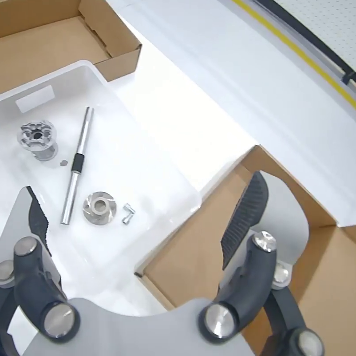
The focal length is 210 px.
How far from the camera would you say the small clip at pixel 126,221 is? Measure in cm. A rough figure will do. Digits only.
35
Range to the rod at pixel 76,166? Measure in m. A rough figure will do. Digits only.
0.35
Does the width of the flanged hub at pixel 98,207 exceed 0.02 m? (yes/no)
yes
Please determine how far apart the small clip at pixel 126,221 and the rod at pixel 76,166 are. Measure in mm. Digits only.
123
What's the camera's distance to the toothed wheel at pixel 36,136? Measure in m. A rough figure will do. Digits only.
0.33
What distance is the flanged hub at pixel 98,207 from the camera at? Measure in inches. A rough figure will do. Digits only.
14
